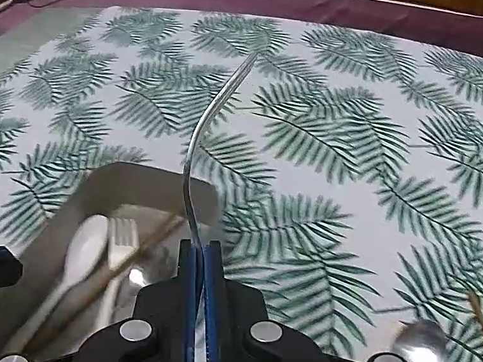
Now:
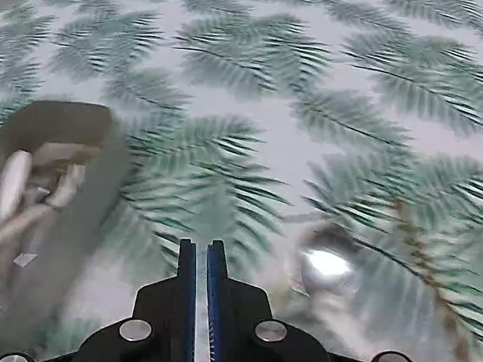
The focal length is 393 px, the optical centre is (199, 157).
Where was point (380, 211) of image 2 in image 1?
[458, 304]
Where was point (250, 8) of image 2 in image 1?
[324, 77]
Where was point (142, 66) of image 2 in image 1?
[221, 129]
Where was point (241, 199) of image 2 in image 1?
[335, 288]
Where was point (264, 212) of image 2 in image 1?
[357, 302]
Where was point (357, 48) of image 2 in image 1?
[431, 132]
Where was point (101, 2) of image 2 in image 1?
[166, 48]
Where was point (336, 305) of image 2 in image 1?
out of view
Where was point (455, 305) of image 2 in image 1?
out of view
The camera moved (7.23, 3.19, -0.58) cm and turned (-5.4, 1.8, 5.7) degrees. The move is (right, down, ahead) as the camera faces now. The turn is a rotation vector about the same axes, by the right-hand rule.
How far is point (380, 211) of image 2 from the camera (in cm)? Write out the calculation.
Match in image 1: (458, 304)
Lens distortion: too large to triangulate
Depth by eye ≈ 26.2 cm
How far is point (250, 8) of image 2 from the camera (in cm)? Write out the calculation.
Match in image 1: (324, 77)
Lens distortion: too large to triangulate
Depth by eye ≈ 51.0 cm
